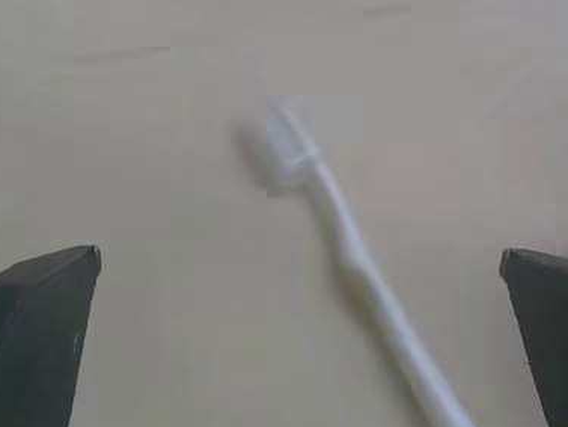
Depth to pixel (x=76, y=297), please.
8.8 centimeters
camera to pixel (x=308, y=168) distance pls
23.1 centimeters
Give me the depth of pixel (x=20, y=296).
7.0 centimeters
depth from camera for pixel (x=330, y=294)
20.2 centimeters
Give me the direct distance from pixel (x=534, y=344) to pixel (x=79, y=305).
7.0 centimeters
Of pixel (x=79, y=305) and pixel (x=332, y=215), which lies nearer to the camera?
Pixel (x=79, y=305)
